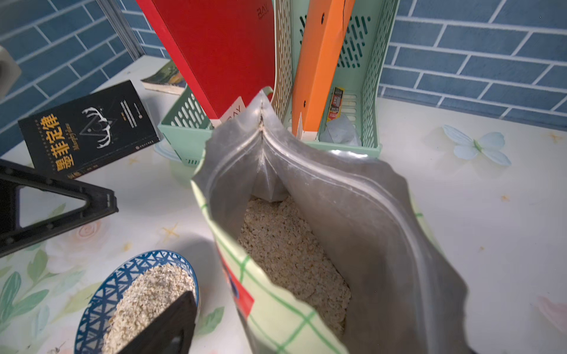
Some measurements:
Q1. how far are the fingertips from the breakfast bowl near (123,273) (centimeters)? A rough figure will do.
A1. 24 cm

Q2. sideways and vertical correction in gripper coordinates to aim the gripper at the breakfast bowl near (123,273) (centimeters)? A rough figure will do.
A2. left 19 cm / down 10 cm

